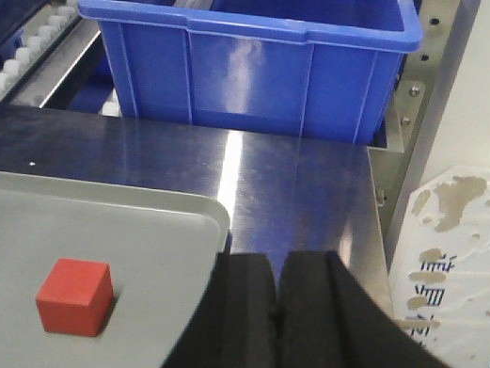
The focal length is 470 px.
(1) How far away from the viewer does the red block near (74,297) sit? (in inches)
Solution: 11.8 in.
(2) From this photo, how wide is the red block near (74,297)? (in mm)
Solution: 50 mm.
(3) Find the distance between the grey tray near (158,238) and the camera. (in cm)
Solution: 39.9 cm.
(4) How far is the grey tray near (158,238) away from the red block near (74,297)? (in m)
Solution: 0.105 m.
